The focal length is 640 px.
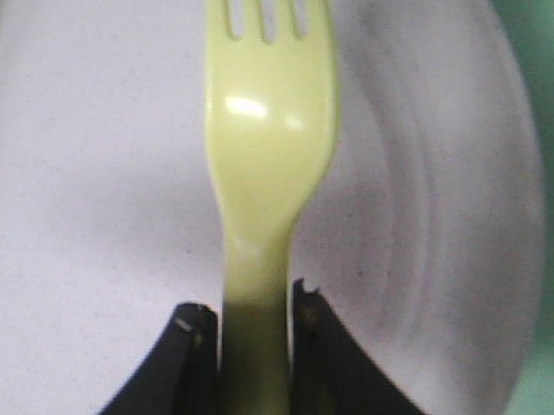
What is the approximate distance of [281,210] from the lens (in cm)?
11.0

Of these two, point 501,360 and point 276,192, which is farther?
point 501,360

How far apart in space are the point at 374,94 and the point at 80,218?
0.292 ft

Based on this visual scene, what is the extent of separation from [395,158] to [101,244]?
0.085 m

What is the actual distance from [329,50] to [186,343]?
0.054 metres

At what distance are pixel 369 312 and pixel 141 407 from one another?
4.27 inches

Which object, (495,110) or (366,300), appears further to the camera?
(366,300)

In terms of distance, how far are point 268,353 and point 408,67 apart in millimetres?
86

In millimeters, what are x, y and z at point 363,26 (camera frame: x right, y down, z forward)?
(22, -46, 163)

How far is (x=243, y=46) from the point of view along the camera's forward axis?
0.367 feet

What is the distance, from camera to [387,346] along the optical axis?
178mm

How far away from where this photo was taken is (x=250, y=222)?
4.34 inches

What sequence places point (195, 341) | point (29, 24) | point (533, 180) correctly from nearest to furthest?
point (195, 341) → point (533, 180) → point (29, 24)

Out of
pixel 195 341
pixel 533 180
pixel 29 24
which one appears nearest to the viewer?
pixel 195 341

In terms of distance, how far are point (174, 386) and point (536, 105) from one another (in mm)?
120

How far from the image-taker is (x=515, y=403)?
0.584ft

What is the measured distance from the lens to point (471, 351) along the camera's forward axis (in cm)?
15.9

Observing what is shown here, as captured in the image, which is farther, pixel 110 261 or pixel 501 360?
pixel 110 261

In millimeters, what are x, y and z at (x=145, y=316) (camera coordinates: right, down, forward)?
(-38, 31, 185)

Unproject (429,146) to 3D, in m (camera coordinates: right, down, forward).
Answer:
(0.038, -0.015, 0.165)

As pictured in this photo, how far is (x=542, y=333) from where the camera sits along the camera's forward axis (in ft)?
0.569

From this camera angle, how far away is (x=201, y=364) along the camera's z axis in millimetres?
91

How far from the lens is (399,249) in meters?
0.175
